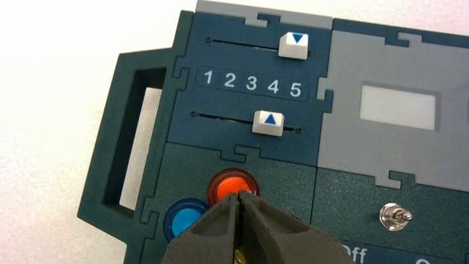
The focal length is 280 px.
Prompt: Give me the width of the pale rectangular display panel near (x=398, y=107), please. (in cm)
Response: 2.4 centimeters

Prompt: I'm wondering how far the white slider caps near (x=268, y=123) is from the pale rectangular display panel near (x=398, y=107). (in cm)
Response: 9.3 centimeters

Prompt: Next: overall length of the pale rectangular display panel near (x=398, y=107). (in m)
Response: 0.050 meters

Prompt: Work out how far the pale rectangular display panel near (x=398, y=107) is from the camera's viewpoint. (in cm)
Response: 18.5 centimeters

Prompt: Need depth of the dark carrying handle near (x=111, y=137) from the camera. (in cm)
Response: 18.8 centimeters

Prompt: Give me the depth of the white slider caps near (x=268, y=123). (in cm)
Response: 17.0 centimeters

